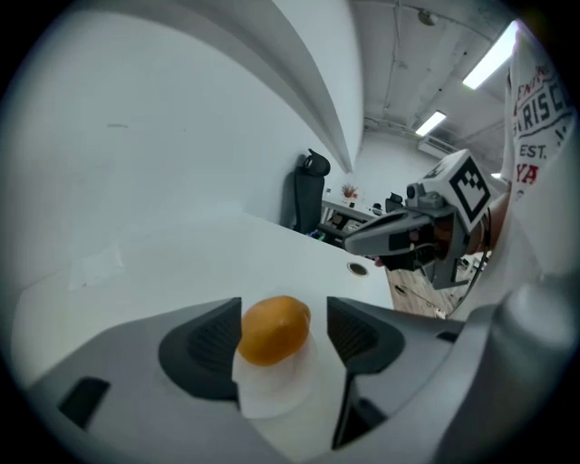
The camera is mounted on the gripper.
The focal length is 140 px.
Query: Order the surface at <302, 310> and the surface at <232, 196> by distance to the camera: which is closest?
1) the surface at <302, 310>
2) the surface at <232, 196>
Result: 1)
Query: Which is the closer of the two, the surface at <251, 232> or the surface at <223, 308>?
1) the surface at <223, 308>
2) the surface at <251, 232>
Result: 1)
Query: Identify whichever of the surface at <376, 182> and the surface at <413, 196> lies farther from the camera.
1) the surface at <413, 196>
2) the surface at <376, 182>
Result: 2)
